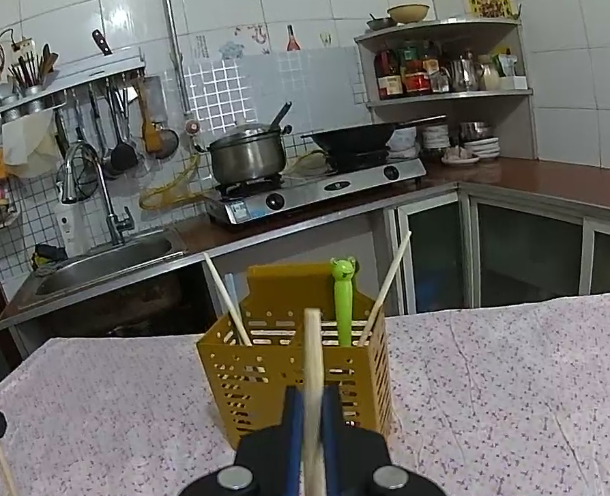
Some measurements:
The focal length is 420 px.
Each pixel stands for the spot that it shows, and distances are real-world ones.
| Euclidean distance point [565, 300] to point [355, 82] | 1.56 metres. |
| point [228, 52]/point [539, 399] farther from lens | Point [228, 52]. |
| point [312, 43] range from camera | 1.70 metres. |
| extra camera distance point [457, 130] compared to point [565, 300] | 1.41 metres. |
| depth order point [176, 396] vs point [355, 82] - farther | Point [355, 82]. |
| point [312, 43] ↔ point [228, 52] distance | 0.39 metres. |
